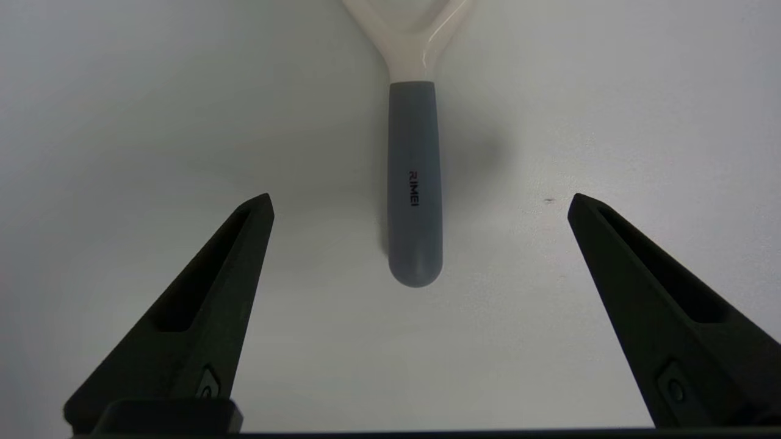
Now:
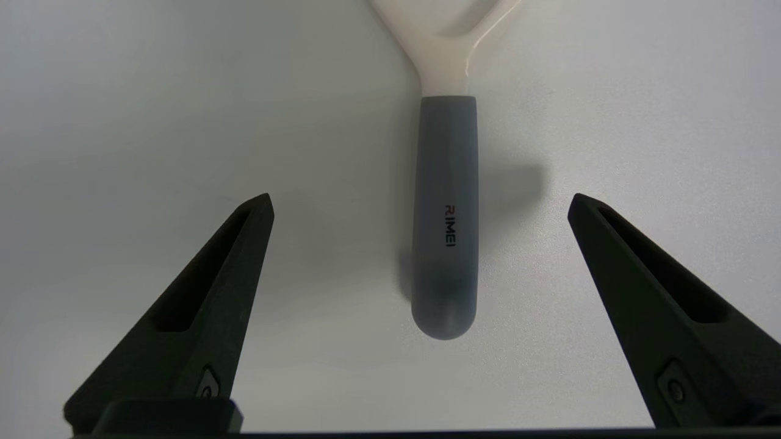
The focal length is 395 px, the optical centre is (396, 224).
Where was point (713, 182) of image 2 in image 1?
[651, 148]
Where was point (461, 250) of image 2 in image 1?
[424, 210]
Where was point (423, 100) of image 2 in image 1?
[391, 86]
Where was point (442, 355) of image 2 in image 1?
[422, 308]
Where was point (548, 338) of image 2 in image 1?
[514, 292]
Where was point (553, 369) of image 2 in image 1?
[521, 320]
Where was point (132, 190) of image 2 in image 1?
[161, 171]
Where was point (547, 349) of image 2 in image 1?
[513, 301]
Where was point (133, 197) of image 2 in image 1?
[162, 176]
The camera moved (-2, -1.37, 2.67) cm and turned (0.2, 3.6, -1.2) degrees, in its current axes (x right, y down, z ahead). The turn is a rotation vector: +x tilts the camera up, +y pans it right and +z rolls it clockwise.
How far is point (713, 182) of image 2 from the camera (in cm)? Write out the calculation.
Match in image 1: (651, 148)
Lens distortion: small
Corrected for the turn = (651, 148) rotated by (-0.2, -3.6, 1.2) degrees = (618, 157)
Parallax in x = 618 - 713 = -95 px
Pixels from centre = 618 - 396 = 222 px
Depth = (focal length · move right - pixels from centre · move ahead) / parallax = (395 · (-2) - 222 · 2.67) / (-95) = (-790 - 592.74) / (-95) = -1382.74 / (-95) = 14.6 cm
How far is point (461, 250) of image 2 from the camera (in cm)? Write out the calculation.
Match in image 1: (424, 210)
Lens distortion: small
Corrected for the turn = (424, 210) rotated by (-0.2, -3.6, 1.2) degrees = (399, 212)
Parallax in x = 399 - 461 = -62 px
Pixels from centre = 399 - 396 = 3 px
Depth = (focal length · move right - pixels from centre · move ahead) / parallax = (395 · (-2) - 3 · 2.67) / (-62) = (-790 - 8.01) / (-62) = -798.01 / (-62) = 12.9 cm
